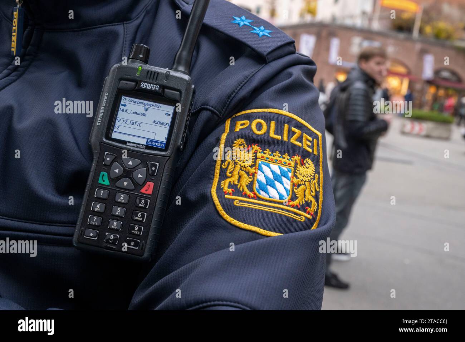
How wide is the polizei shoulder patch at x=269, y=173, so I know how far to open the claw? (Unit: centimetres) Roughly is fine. ~8 cm.
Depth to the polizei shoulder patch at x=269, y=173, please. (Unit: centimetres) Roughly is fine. ~50 cm.
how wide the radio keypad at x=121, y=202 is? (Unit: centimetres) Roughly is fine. ~4 cm.
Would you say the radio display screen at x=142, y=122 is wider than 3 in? No.
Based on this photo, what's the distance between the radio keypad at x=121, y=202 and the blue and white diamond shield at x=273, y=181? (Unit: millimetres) ~109 mm.
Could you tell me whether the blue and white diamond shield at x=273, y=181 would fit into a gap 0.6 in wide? No.
